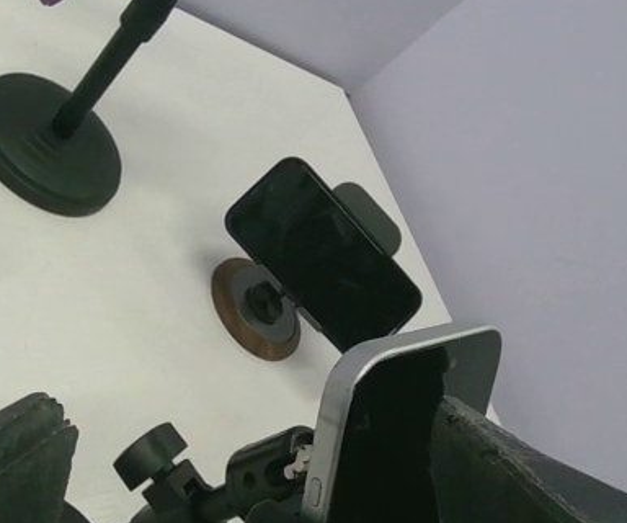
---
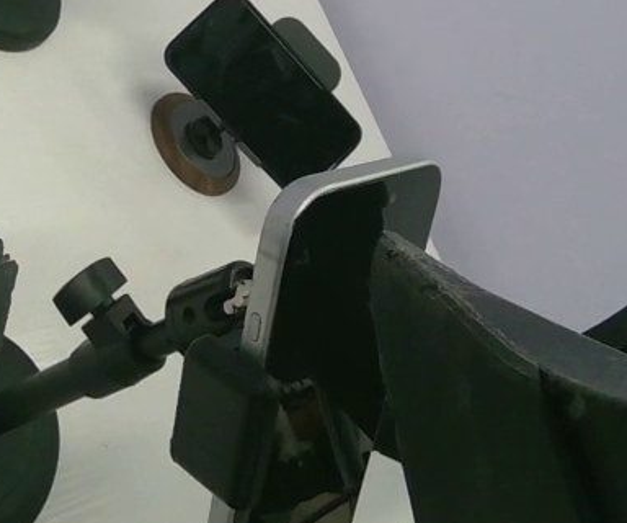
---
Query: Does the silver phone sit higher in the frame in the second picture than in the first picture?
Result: yes
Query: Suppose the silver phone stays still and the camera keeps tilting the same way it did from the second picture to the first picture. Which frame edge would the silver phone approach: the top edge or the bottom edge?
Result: the bottom edge
